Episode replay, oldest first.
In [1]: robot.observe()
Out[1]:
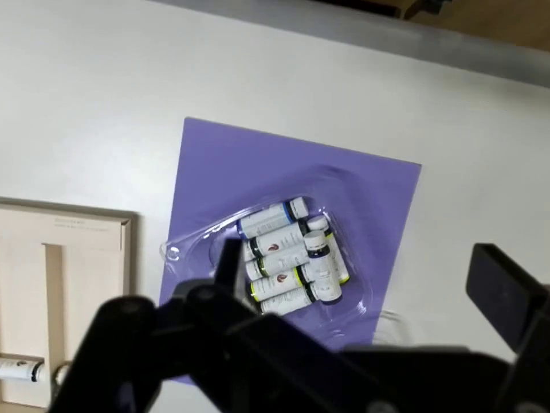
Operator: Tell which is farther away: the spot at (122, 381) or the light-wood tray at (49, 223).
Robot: the light-wood tray at (49, 223)
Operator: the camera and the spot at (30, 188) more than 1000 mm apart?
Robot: no
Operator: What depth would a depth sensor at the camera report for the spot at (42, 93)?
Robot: 466 mm
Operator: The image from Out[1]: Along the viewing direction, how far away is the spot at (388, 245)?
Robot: 471 mm
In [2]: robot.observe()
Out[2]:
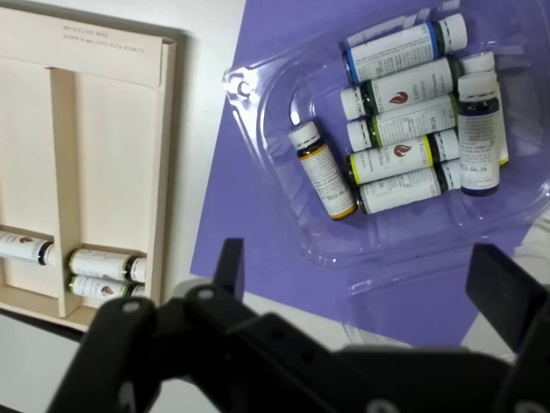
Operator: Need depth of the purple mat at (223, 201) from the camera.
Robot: 371 mm
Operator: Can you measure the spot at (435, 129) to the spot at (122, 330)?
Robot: 257 mm
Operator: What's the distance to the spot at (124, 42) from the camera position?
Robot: 304 mm
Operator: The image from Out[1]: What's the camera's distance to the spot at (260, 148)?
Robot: 459 mm
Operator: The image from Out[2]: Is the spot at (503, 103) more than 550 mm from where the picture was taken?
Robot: no
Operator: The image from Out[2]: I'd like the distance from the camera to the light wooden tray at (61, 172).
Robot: 370 mm
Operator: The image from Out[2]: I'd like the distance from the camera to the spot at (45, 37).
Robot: 313 mm
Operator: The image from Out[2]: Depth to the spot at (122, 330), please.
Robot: 98 mm
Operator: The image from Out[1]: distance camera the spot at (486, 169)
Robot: 446 mm
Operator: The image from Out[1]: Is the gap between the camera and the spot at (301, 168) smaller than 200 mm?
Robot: no
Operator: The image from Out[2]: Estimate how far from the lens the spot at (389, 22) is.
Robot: 289 mm
